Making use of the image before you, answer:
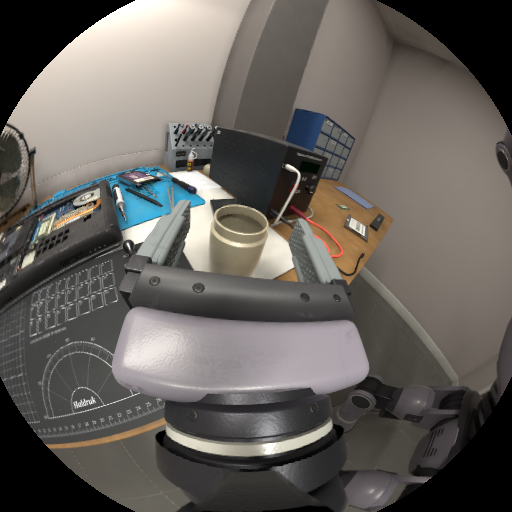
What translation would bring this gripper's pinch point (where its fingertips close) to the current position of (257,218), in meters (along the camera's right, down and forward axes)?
(0.013, -0.007, 0.018)

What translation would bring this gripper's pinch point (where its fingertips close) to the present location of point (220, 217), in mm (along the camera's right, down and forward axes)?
(-24, -8, 15)

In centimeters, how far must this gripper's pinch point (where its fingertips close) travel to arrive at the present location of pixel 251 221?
2.8

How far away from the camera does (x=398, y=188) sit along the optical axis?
1.000m

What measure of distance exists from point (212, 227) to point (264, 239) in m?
0.047

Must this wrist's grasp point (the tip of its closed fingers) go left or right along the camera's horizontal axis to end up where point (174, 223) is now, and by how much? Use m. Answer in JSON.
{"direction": "left", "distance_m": 0.042}

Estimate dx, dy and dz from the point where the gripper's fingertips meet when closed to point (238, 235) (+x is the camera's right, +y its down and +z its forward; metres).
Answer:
(-0.002, 0.015, -0.018)

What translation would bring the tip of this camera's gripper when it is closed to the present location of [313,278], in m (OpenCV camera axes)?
(0.051, 0.046, -0.039)

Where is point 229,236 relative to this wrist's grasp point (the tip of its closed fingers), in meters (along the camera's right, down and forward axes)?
(-0.009, 0.015, -0.016)

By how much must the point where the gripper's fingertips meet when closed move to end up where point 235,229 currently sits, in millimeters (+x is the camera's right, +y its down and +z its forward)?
(-11, 1, 37)

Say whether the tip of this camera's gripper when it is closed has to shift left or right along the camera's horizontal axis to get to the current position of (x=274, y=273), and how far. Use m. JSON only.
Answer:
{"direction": "right", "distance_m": 0.034}

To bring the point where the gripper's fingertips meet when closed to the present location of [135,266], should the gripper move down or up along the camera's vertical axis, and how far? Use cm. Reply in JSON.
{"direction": "down", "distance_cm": 3.6}

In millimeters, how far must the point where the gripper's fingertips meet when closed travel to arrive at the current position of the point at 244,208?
24

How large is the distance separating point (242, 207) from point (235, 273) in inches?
2.59

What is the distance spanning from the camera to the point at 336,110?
0.670 meters

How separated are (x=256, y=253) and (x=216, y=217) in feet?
0.161

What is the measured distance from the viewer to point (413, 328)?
1101mm

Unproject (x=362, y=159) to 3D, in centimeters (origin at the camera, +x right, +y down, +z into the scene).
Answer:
(95.9, -86.9, 115.5)

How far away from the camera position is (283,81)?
1.028 feet

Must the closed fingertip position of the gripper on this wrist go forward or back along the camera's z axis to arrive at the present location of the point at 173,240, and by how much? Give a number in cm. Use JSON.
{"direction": "back", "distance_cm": 5.7}
